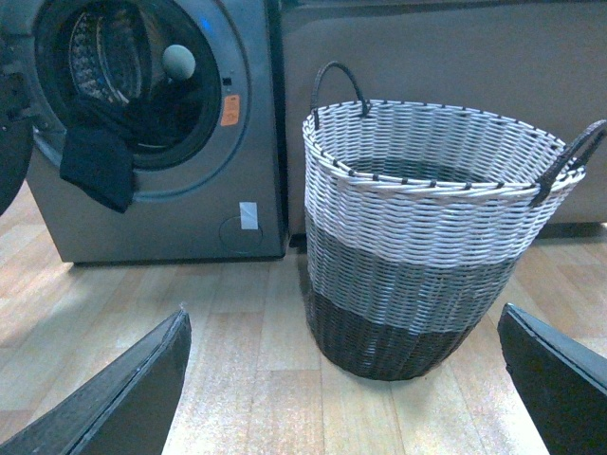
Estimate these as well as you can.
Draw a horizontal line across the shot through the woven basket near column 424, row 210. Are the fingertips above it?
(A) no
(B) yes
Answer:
(A) no
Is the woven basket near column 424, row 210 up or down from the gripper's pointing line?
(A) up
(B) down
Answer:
(B) down
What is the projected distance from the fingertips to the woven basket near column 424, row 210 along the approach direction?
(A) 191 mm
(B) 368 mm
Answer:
(B) 368 mm
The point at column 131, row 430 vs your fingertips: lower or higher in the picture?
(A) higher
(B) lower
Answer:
(B) lower
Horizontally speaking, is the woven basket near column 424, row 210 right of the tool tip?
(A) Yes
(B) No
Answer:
(A) Yes
